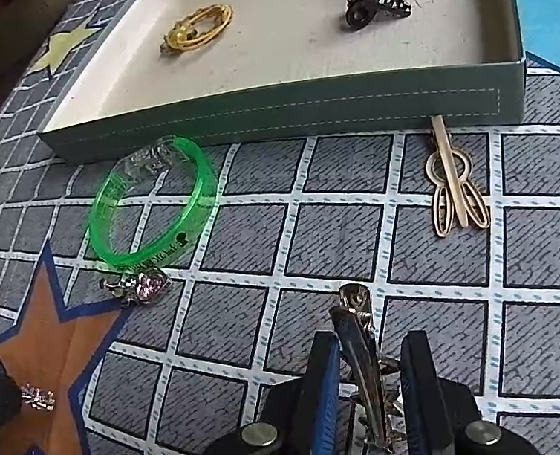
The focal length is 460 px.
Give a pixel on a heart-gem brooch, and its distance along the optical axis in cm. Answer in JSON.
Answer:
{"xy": [138, 282], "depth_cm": 21.0}

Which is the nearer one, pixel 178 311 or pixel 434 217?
pixel 434 217

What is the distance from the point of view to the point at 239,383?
169 millimetres

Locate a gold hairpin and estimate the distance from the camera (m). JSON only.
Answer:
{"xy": [457, 186], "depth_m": 0.171}

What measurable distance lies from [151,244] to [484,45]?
190 millimetres

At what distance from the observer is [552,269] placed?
0.463ft

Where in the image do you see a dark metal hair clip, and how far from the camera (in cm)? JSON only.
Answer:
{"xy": [365, 364], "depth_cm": 12.3}

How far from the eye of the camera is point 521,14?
21.2 centimetres

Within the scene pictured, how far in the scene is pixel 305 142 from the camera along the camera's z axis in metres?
0.219

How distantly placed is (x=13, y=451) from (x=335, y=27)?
307 millimetres

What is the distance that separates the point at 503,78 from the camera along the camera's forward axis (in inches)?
6.18

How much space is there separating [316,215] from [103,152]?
0.157 meters

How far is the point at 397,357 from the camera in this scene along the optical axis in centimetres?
15.0

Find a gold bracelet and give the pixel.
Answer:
(197, 26)

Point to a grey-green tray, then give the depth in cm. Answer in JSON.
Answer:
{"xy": [305, 108], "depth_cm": 20.2}

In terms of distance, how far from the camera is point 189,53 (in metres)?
0.305

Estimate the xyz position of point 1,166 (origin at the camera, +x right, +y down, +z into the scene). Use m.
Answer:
(-0.261, -0.055, 0.362)

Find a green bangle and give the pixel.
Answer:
(153, 201)

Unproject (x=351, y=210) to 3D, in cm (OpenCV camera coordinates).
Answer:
(3.0, -0.7, 18.8)

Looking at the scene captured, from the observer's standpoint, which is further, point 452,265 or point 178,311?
point 178,311

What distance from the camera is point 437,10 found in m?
0.232

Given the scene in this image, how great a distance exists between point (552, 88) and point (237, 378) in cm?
19.0
